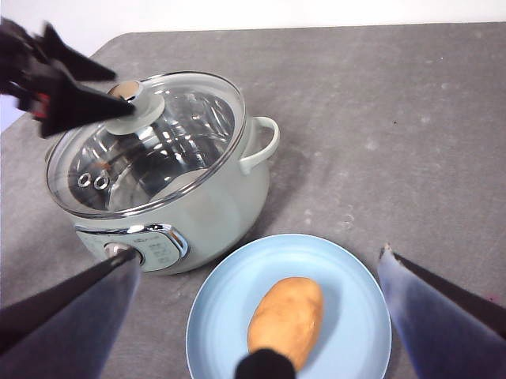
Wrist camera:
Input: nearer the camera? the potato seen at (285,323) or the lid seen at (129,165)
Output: potato
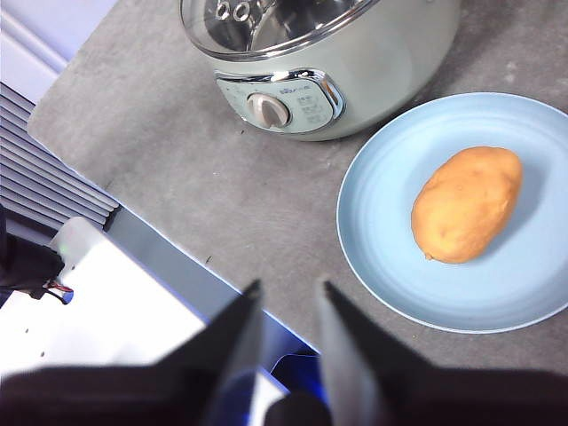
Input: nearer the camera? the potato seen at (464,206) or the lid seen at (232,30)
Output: potato
